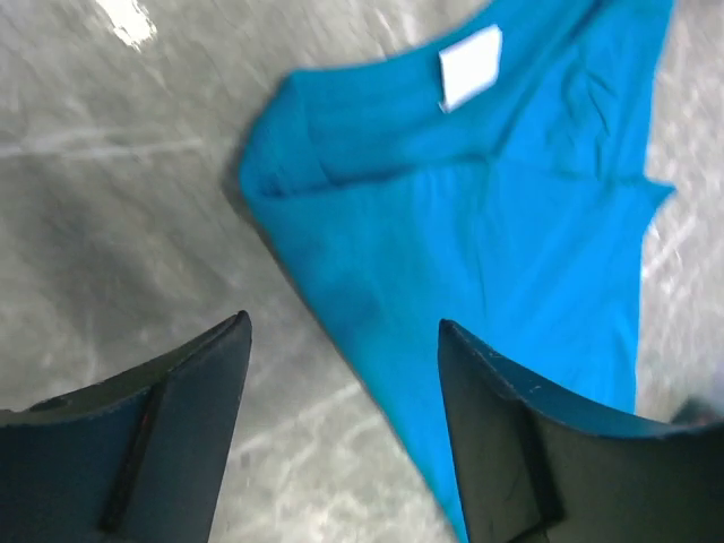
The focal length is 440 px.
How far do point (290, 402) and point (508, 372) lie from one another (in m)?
0.122

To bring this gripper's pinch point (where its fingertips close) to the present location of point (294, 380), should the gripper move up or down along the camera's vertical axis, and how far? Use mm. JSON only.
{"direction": "down", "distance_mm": 28}

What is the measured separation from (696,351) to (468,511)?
62.6 centimetres

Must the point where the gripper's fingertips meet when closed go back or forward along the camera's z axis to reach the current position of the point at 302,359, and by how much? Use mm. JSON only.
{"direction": "forward", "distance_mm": 39}

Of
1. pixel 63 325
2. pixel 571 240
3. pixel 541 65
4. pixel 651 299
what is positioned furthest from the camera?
pixel 651 299

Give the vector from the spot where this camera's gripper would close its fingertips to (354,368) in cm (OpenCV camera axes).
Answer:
(0.3, 2.6, 5.6)

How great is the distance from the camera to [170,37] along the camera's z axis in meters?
0.116

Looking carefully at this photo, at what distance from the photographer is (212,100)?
0.419 ft

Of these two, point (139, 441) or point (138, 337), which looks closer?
point (139, 441)

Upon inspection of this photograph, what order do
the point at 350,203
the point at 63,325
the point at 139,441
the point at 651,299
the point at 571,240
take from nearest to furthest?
the point at 139,441 → the point at 63,325 → the point at 350,203 → the point at 571,240 → the point at 651,299

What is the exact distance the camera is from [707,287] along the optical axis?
0.486 metres

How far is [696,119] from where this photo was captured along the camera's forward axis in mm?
305

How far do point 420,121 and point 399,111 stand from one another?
0.035 feet

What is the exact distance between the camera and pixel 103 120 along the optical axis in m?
0.115

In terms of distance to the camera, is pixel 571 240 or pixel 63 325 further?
pixel 571 240

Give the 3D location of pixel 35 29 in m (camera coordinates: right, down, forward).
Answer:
(-0.075, -0.056, 0.101)

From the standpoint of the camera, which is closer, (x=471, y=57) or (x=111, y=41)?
(x=111, y=41)

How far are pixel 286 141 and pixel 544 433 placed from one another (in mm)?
111

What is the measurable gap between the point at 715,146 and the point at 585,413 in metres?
0.382

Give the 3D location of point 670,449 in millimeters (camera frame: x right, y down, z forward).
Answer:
(30, 17, 42)

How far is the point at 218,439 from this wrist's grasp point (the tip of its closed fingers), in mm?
52

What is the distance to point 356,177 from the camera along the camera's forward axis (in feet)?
0.529

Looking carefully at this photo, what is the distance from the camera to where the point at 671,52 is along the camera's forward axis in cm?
25.4

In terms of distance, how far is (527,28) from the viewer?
17.9cm

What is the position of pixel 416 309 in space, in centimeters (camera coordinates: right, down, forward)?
(2.6, 1.6, 20.6)

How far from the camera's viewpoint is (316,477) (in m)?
0.227

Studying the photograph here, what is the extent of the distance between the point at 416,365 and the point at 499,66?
141mm
